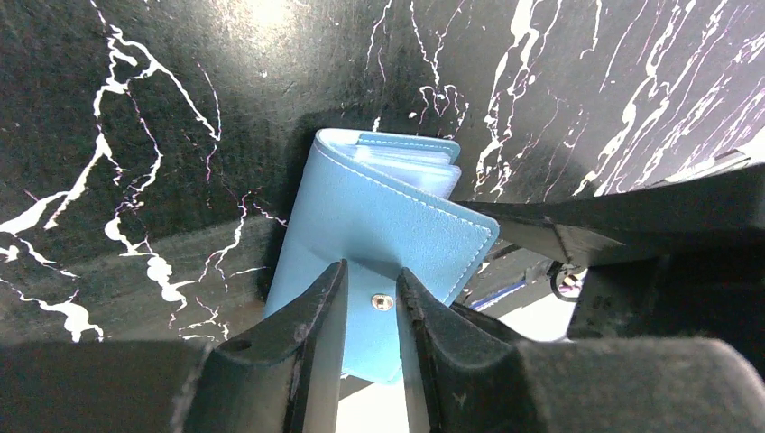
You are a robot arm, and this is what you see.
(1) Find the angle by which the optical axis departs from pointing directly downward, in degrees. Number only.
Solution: 54
